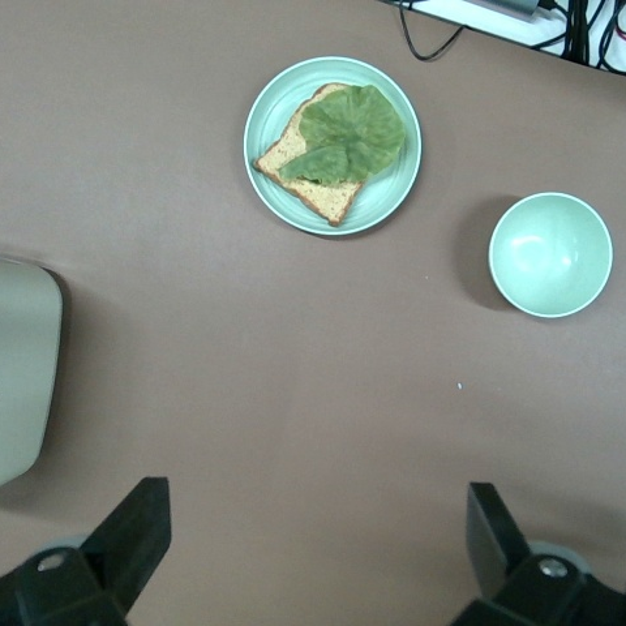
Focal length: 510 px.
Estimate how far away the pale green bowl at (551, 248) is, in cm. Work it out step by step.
Physical size: about 13.2 cm
Edge pixels: (507, 298), (594, 211)
Size in pixels = sqrt((594 - 507)^2 + (298 - 211)^2) = 123 px
Distance from the camera = focal length * physical size / size in pixels = 510 * 13.2 / 123 = 54.7 cm
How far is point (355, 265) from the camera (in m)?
0.595
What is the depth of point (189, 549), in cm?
60.5
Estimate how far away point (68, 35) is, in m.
0.580
